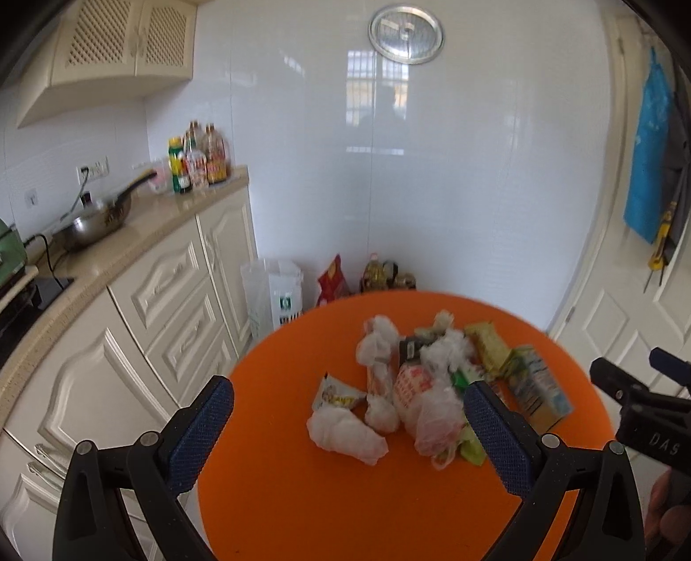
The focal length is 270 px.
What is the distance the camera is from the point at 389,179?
1.105 meters

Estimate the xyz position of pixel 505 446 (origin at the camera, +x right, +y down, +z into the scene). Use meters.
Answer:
(0.054, 0.056, 0.069)

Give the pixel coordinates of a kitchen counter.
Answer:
[138, 230]

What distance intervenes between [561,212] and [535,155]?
265mm

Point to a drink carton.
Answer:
(539, 392)

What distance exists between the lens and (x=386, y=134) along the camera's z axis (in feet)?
3.294

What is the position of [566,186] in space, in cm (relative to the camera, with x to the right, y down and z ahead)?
(89.9, -39.6, 80.1)

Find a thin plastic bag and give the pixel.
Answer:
(437, 424)

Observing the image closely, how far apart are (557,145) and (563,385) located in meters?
0.935

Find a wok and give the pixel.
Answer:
(96, 218)

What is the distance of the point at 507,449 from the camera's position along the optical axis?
0.219ft

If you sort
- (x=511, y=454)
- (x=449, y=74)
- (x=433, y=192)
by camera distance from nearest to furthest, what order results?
1. (x=511, y=454)
2. (x=449, y=74)
3. (x=433, y=192)

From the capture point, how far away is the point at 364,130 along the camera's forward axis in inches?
40.31

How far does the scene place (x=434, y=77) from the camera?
0.803 metres

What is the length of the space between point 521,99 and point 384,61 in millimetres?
550

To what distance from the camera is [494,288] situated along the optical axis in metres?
1.168

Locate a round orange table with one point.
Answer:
[302, 501]

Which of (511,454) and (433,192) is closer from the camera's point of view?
(511,454)

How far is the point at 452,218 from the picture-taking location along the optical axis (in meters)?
1.091

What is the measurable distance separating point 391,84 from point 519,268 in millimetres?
966

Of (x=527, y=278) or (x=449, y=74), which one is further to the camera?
(x=527, y=278)

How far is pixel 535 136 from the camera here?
765mm
